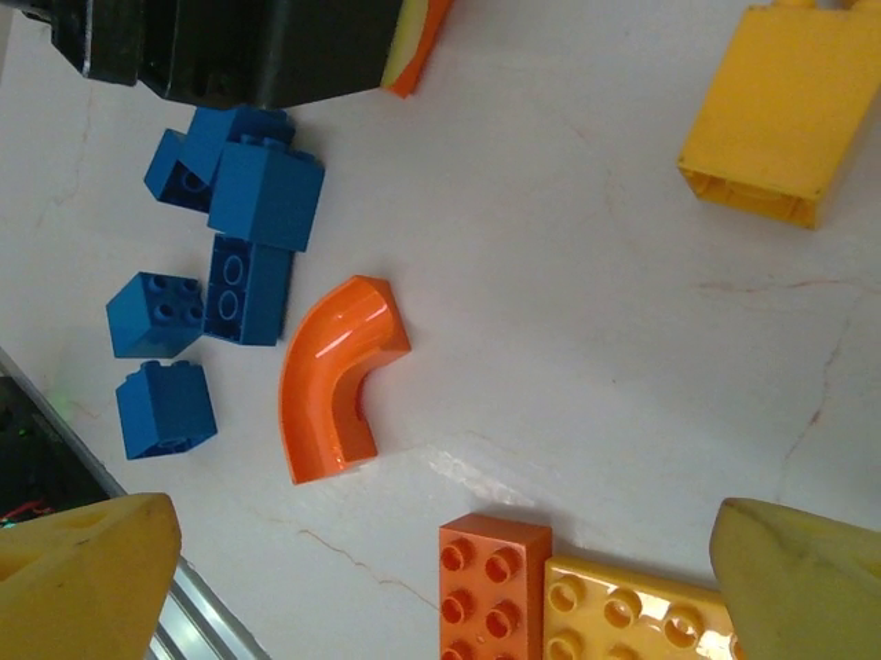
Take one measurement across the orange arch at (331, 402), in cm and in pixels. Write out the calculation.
Real size ≈ 8.8 cm
Edge pixels: (307, 481), (371, 277)
Size in the image = √((371 - 307)² + (481 - 277)²) = 214 px
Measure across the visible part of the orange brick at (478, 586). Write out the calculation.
Real size ≈ 3.4 cm
Edge pixels: (438, 585), (542, 588)
Size in the image = √((542 - 438)² + (588 - 585)²) = 104 px
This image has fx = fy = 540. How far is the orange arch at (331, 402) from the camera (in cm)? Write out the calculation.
Distance = focal length × real size / size in the image = 540 × 8.8 / 214 = 22.2 cm
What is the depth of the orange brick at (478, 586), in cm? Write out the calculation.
Distance = focal length × real size / size in the image = 540 × 3.4 / 104 = 17.7 cm
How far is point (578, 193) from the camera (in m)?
0.17
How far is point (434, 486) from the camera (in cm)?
20.1
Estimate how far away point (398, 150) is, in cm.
21.9
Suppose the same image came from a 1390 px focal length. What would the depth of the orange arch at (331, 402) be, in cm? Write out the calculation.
Distance = focal length × real size / size in the image = 1390 × 8.8 / 214 = 57.2 cm
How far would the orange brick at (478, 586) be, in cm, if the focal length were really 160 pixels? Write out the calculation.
Distance = focal length × real size / size in the image = 160 × 3.4 / 104 = 5.2 cm
